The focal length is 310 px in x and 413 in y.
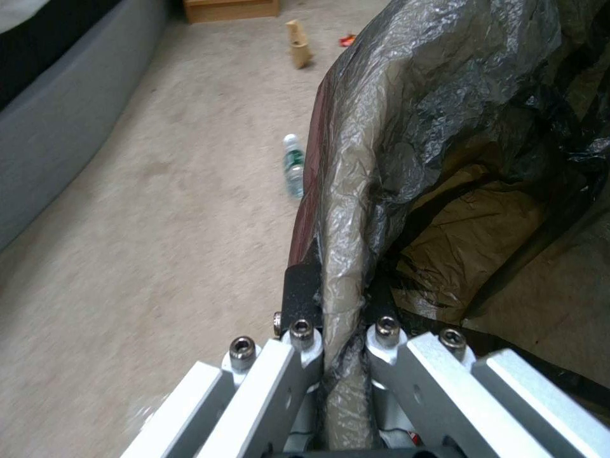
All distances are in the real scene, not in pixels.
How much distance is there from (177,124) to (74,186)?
0.784 ft

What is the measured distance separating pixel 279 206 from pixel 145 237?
0.24 metres

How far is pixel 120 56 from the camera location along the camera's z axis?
782 millimetres

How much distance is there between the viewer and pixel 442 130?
0.416ft

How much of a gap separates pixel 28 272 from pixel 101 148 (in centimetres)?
27.1

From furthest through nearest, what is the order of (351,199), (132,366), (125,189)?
1. (125,189)
2. (132,366)
3. (351,199)

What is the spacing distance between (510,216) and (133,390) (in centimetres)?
45.4

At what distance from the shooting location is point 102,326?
0.47 metres

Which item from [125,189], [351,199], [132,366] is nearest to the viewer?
[351,199]

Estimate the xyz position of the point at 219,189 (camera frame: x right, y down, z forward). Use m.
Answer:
(-0.167, -0.063, 0.614)

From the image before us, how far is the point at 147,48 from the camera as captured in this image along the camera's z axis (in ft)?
2.93

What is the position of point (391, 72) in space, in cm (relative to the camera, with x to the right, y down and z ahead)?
(3.3, -4.5, 11.5)

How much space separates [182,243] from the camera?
54.2 centimetres

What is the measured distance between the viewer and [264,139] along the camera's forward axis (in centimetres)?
70.2

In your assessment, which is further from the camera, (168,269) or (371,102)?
(168,269)

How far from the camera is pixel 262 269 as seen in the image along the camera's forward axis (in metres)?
0.51

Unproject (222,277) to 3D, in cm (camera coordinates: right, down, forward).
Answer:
(-13.0, 5.5, 50.0)

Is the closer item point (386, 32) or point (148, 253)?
point (386, 32)

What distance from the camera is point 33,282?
20.59 inches

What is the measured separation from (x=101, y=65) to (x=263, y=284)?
59.2 cm

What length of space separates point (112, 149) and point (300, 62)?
519 mm

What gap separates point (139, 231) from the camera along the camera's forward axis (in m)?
0.56

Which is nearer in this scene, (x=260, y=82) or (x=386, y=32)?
(x=386, y=32)
